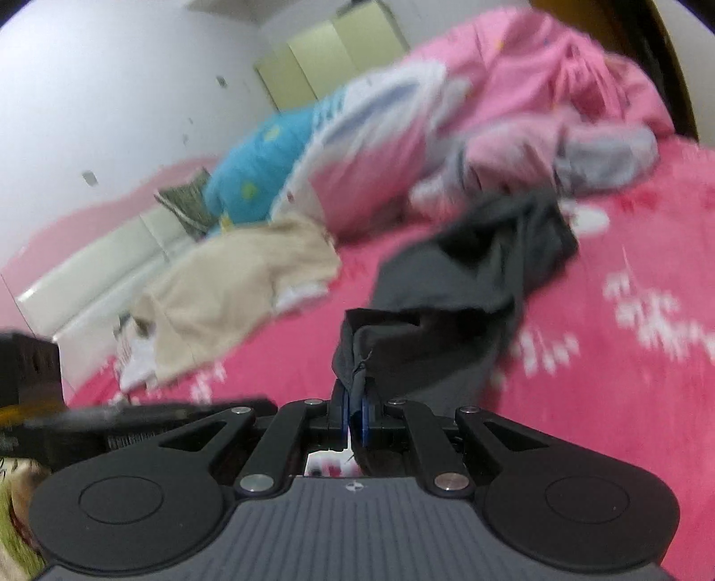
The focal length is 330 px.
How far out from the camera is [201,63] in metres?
1.53

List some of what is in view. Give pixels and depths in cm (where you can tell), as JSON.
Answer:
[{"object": "dark grey garment", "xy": [473, 285]}, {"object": "pink bedsheet", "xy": [581, 402], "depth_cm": 19.7}]

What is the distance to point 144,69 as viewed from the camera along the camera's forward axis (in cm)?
117.8

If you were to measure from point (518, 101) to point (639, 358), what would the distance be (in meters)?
0.66

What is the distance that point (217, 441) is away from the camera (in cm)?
7.0

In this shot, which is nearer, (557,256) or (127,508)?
(127,508)

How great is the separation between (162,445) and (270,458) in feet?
0.09

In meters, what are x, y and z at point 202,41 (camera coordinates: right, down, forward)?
(-1.027, -1.789, 1.534)

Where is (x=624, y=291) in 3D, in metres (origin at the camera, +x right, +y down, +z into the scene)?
(0.278, -0.016, 0.261)

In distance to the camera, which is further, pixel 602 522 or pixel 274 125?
pixel 274 125

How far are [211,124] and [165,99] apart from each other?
33.6 cm

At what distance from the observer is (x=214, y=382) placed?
0.49 metres

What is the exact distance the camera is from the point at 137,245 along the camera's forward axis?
109.2 cm

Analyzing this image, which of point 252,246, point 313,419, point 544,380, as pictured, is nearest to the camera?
point 313,419

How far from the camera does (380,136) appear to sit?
0.63 meters

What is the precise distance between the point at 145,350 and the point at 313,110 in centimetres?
76.6

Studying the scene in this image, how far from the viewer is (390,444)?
8.9cm

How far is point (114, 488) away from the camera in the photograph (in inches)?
1.73
